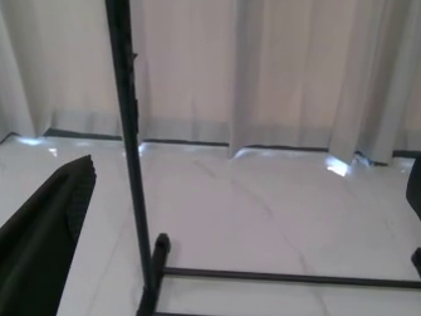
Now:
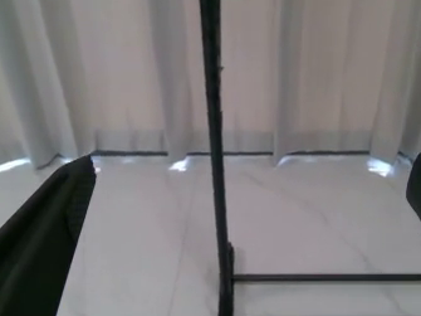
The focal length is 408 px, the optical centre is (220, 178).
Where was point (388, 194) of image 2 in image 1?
[342, 194]
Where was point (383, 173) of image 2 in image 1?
[341, 172]
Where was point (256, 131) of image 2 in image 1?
[215, 122]
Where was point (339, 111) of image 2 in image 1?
[300, 106]
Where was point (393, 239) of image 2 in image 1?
[335, 241]
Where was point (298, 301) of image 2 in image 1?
[225, 299]
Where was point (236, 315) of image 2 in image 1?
[159, 309]
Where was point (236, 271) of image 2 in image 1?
[168, 264]
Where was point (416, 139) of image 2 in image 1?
[374, 139]
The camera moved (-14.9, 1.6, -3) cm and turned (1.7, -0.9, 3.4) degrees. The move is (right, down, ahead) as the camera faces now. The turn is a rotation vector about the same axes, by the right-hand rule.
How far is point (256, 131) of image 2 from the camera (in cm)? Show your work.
In image 1: (215, 122)
Lens distortion: small
Without the rotation = (215, 122) rotated by (-1.7, 0.9, -3.4) degrees = (218, 134)
Shift in x = 218 - 256 = -38 px
Pixels from centre = 218 - 220 = -2 px
Depth = (focal length * move right - pixels from centre * move ahead) / shift = (408 * (-14.9) - (-2) * (-3)) / (-38) = (-6079.2 - 6) / (-38) = -6085.2 / (-38) = 160.1 cm
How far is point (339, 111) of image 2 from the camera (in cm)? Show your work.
In image 1: (300, 106)
Lens distortion: small
Without the rotation = (300, 106) rotated by (-1.7, 0.9, -3.4) degrees = (302, 113)
Shift in x = 302 - 339 = -37 px
Pixels from centre = 302 - 220 = 82 px
Depth = (focal length * move right - pixels from centre * move ahead) / shift = (408 * (-14.9) - 82 * (-3)) / (-37) = (-6079.2 - (-246)) / (-37) = -5833.2 / (-37) = 157.7 cm
